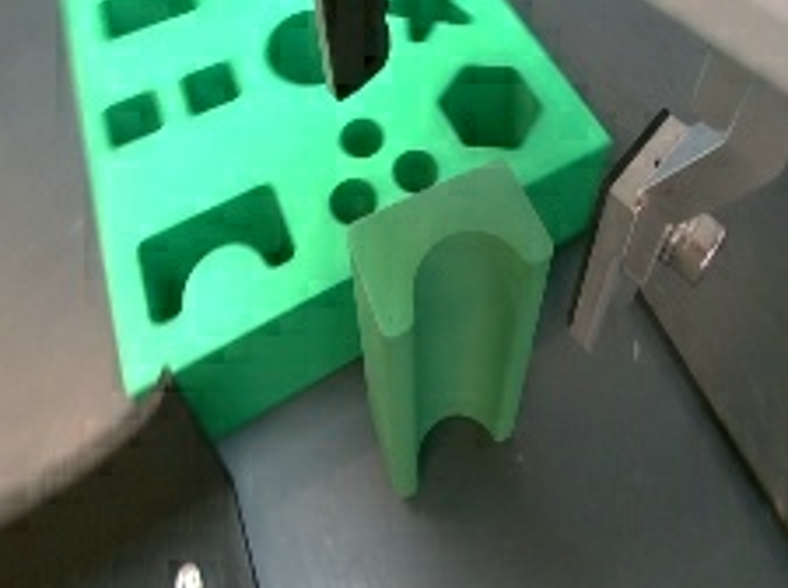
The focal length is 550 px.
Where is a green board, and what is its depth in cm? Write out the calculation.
Pixel: (229, 183)
Opposite edges: (101, 237), (506, 7)
Size in the image = √((506 - 101)² + (237 - 7)²) = 466 px
True size ≈ 22.7 cm
Distance = focal length × true size / size in the image = 550 × 22.7 / 466 = 26.8 cm
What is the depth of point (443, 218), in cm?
17.7
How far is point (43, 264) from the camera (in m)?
0.291
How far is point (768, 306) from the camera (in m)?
0.238
